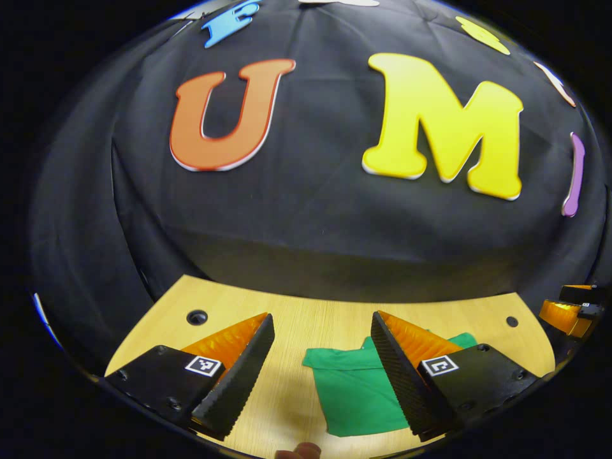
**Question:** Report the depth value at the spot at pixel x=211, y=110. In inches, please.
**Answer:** The spot at pixel x=211, y=110 sits about 13.4 inches away.

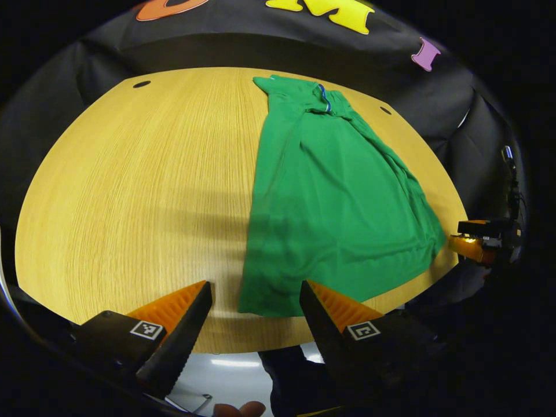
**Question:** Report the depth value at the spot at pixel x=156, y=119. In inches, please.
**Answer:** The spot at pixel x=156, y=119 sits about 8.7 inches away.

